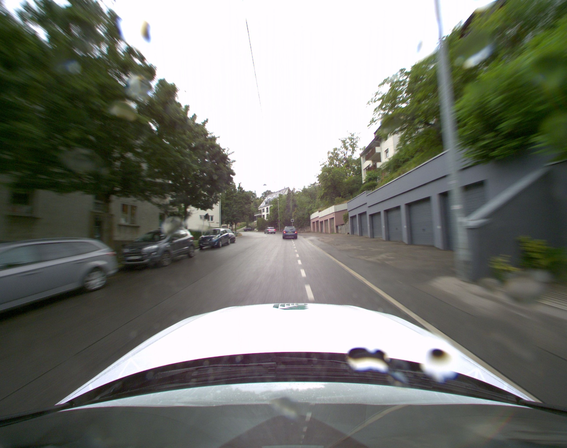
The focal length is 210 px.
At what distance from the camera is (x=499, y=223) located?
5.39 meters

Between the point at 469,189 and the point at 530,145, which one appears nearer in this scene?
the point at 530,145

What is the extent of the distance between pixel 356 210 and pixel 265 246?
40.4 feet

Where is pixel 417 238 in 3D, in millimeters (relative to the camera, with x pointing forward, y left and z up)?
(12562, -7711, -892)

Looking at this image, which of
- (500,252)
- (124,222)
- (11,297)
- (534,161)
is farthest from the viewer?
(124,222)

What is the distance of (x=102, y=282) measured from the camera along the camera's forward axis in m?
6.03

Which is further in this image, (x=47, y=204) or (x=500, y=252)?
(x=47, y=204)

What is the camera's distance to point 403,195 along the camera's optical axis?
13.4 m

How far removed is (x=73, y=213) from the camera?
11.6 meters

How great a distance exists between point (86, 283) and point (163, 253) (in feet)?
11.3

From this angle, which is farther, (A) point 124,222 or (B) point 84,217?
(A) point 124,222

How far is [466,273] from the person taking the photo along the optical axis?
191 inches

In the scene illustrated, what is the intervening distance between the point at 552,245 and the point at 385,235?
10.8m

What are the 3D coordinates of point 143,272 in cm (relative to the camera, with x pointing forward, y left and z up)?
(820, 558, -188)

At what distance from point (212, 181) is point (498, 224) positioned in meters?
16.2

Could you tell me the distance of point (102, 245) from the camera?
249 inches

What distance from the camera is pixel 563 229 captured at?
17.8 ft

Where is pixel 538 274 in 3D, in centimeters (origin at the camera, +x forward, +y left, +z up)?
(514, -607, -125)

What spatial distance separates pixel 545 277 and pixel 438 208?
5598 mm

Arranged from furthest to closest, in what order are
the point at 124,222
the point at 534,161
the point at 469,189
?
the point at 124,222 → the point at 469,189 → the point at 534,161

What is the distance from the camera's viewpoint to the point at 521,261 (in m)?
5.30

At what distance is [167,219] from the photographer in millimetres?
20769

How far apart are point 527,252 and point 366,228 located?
15497 millimetres
